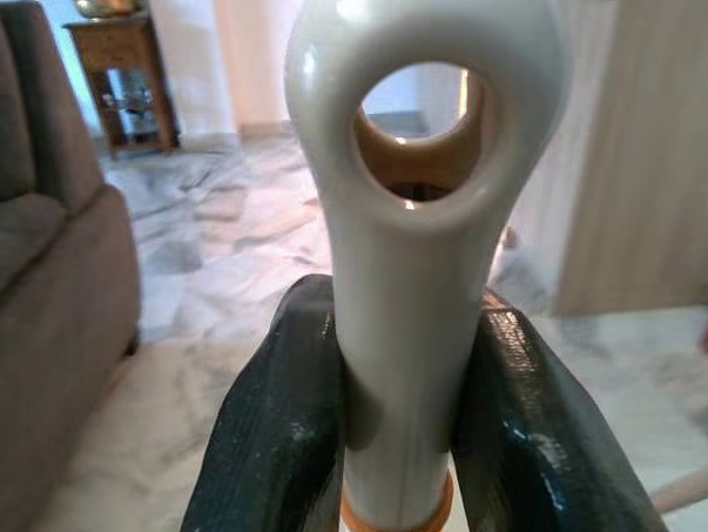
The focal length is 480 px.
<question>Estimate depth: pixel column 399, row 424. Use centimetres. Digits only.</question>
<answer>7.3</answer>
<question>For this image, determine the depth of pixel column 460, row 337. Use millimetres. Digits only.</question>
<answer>65</answer>
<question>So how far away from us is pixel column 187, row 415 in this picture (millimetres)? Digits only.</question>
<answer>1079</answer>
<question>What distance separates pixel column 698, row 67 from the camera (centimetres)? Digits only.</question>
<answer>94.2</answer>
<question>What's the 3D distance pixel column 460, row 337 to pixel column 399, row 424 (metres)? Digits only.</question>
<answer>0.018</answer>
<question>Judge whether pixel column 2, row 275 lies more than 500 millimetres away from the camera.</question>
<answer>Yes.</answer>
